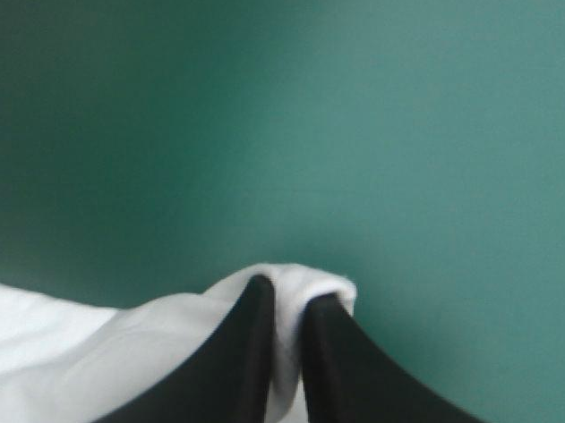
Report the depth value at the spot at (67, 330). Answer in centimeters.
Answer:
About 18.3 cm.
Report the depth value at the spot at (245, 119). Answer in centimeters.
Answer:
About 19.7 cm.
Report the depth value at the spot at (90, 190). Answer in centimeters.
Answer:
About 19.8 cm.
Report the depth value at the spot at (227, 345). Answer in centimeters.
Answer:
About 8.4 cm.
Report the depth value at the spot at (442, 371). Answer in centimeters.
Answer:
About 17.4 cm.
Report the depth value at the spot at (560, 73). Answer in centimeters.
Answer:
About 18.8 cm.
